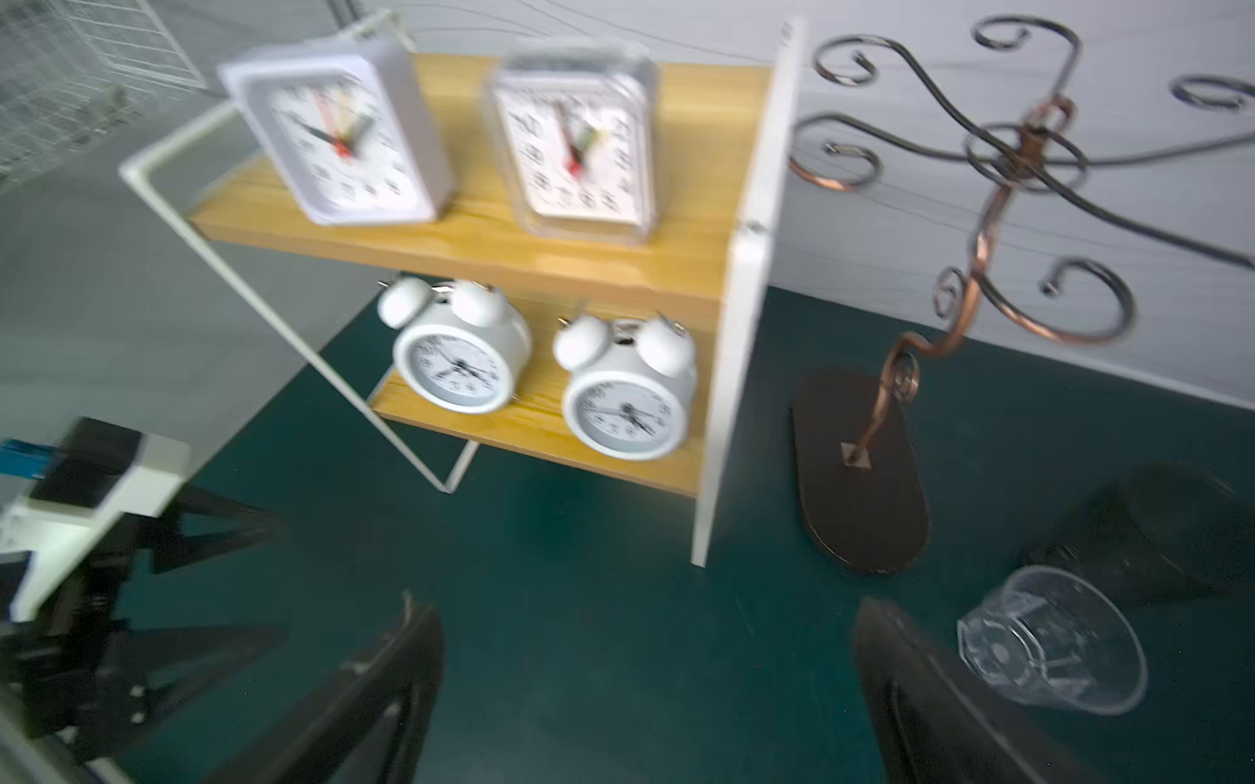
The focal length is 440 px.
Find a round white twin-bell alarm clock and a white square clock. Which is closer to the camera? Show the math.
Round white twin-bell alarm clock: pixel (464, 341), depth ≈ 29.7 cm
White square clock: pixel (329, 99), depth ≈ 16.9 cm
Comparison: 16.9 < 29.7
Closer to the camera: white square clock
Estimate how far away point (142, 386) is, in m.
0.496
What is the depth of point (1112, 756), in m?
0.336
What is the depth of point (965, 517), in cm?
44.8
